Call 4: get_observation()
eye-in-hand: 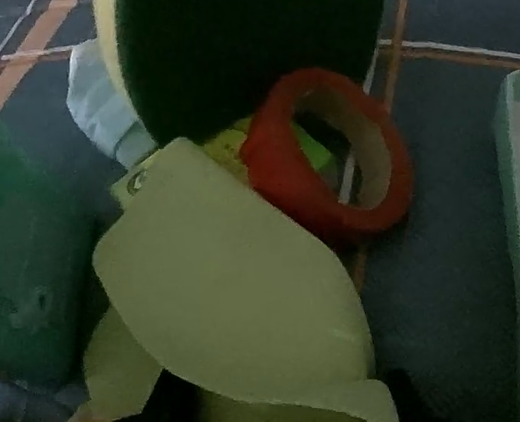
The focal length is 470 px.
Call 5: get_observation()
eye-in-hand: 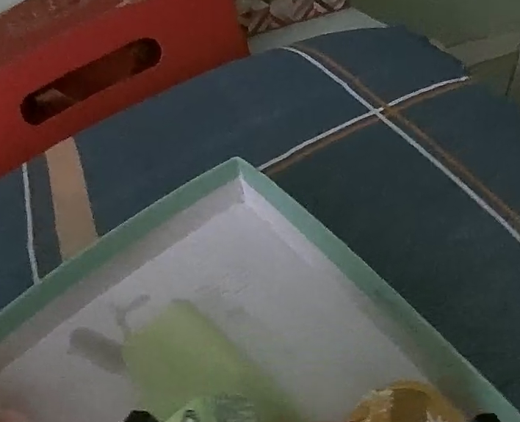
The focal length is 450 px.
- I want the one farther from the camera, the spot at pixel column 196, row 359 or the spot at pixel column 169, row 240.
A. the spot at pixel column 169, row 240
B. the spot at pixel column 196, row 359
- A
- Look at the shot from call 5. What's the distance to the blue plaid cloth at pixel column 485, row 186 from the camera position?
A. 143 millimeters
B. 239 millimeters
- B
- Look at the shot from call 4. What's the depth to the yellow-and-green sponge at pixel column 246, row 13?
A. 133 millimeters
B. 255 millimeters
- A
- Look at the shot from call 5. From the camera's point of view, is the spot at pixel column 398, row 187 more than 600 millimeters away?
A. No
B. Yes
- A
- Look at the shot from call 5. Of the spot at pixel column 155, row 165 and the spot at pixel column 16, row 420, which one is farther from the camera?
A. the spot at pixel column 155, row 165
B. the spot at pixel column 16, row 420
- A
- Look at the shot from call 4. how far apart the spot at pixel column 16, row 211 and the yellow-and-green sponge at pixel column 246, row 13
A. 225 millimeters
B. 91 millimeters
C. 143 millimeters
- B
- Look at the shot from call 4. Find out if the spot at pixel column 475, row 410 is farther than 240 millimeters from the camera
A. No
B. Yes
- A
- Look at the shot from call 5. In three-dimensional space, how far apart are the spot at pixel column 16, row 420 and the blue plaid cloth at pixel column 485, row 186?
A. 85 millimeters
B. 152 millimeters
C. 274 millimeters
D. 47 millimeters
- C
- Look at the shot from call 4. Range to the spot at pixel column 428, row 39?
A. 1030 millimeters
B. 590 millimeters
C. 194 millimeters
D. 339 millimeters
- C
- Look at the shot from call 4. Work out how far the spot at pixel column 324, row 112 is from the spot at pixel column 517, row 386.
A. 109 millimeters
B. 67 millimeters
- A
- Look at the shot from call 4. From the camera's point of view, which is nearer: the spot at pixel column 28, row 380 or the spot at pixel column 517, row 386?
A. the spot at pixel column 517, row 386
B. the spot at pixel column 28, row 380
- A
